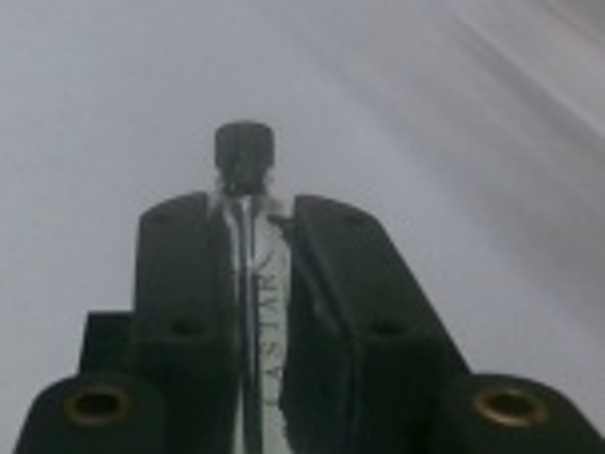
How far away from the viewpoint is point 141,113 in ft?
0.795

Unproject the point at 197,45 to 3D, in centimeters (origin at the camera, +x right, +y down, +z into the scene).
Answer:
(-3.2, -5.4, 25.3)

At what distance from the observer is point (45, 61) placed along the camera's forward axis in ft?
0.855

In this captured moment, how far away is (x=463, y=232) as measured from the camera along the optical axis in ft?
0.676

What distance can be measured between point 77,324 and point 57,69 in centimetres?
9.0

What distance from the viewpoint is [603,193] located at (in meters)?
0.206

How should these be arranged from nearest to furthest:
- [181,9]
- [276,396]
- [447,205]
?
1. [276,396]
2. [447,205]
3. [181,9]

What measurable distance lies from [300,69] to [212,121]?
0.028 metres

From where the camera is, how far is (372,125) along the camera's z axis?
8.95 inches

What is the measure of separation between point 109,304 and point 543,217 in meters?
0.103

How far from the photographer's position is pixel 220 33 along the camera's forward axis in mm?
255

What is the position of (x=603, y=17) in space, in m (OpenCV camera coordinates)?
(0.075, -0.053, 0.231)

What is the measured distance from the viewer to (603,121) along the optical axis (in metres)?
0.217

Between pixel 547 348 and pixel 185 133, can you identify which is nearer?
pixel 547 348

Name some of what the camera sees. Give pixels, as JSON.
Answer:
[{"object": "small clear vial", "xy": [252, 336]}]

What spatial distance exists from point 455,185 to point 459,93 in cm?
2.8

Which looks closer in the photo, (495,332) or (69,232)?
(495,332)

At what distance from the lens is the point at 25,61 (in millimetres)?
262
